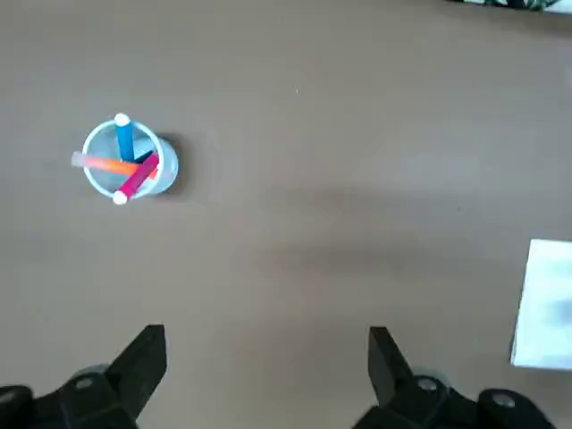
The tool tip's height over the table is 364 mm.
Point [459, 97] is 0 mm above the table.
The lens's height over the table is 513 mm.
